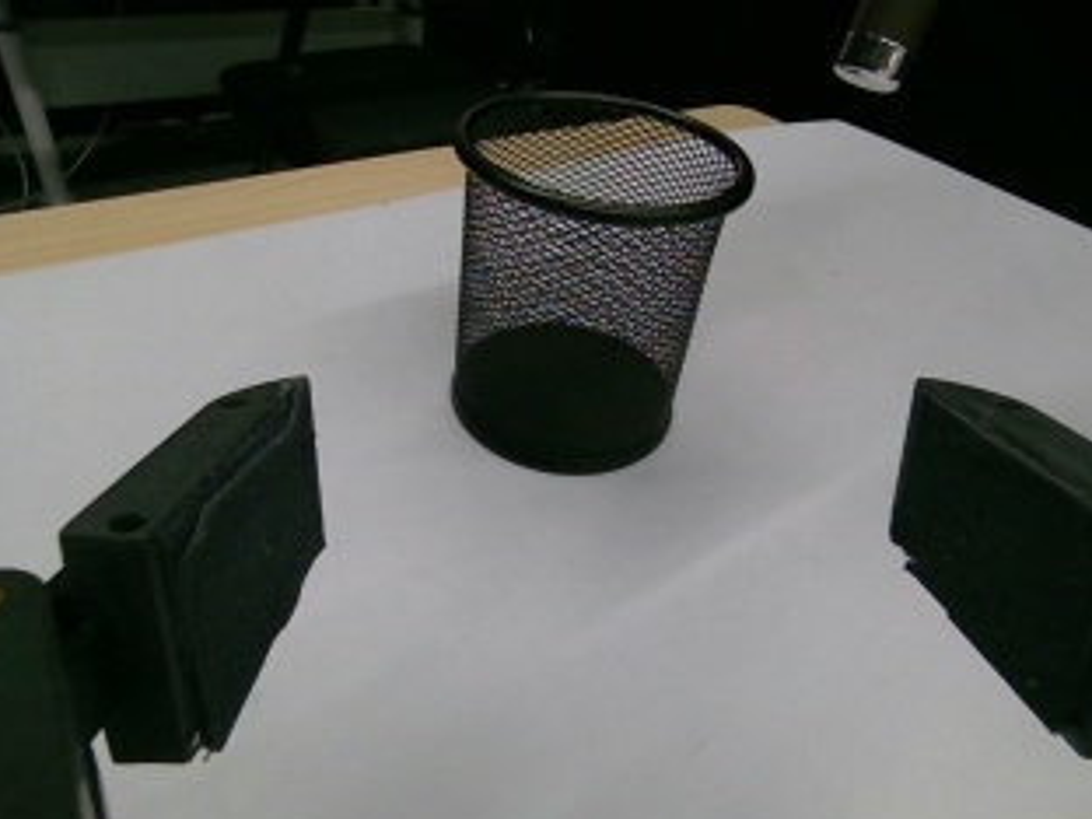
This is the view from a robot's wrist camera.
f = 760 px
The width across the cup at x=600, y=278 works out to 0.076 m.
